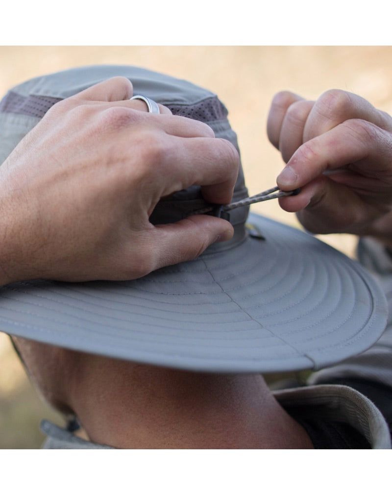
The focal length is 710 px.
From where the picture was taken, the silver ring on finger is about 51 cm away.
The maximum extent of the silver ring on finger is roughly 2 cm.
